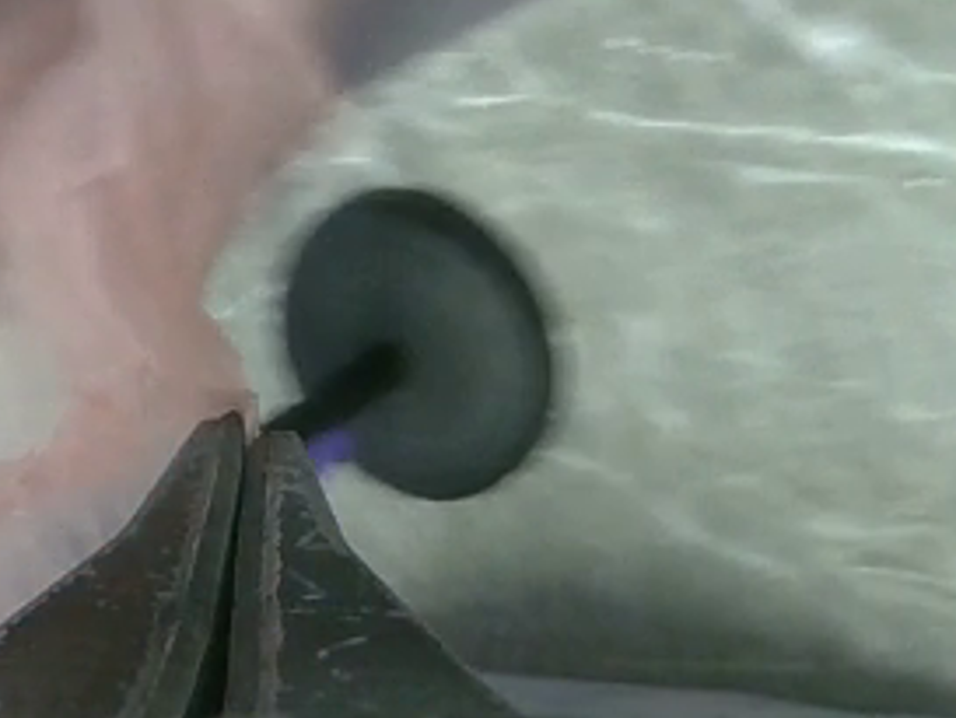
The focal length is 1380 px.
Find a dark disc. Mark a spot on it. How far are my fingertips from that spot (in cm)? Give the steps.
Where the fingertips would meet: pixel (255, 462), depth ≈ 14.9 cm
Dark disc: pixel (397, 271), depth ≈ 47.3 cm
Forward = object depth − fingertip depth = 47.3 − 14.9 = 32.4 cm
Right of the fingertips ≈ 3.6 cm
Down from the fingertips ≈ -2.7 cm
Distance = √(forward² + right² + down²) = √(32.4² + 3.6² + (-2.7)²) = 32.7 cm
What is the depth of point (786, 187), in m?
0.398
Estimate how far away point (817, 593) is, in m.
0.436
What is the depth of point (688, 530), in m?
0.457
